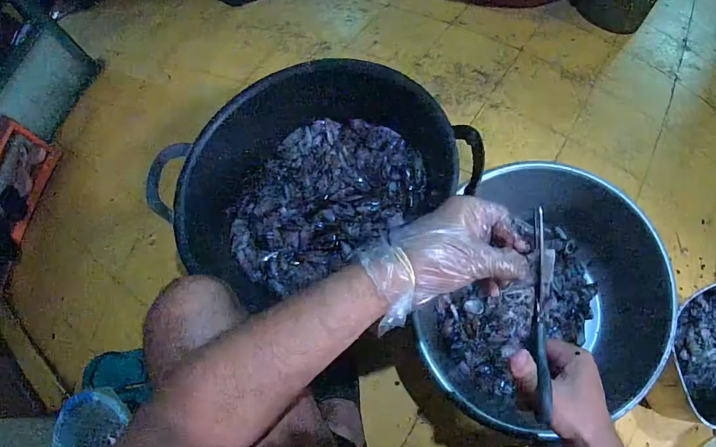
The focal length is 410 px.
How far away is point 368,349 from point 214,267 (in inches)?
13.03

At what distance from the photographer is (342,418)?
0.624 m

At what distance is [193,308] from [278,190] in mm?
373

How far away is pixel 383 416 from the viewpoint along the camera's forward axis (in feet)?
2.256

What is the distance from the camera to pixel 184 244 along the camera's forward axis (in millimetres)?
576

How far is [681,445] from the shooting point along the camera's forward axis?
53.4 centimetres

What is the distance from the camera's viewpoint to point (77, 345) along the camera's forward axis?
873mm

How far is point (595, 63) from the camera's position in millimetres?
901

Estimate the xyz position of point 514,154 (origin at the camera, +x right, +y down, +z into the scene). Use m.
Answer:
(0.330, -0.161, 0.835)

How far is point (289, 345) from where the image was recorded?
0.281m

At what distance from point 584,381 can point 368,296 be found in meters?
0.209

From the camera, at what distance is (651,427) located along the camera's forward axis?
0.566 metres

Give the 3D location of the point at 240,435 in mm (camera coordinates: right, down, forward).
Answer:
(-93, 149, 263)

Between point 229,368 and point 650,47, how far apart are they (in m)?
1.307

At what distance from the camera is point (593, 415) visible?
281 millimetres

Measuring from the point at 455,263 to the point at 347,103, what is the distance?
459 mm

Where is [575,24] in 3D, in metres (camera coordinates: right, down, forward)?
(0.589, -0.630, 0.984)
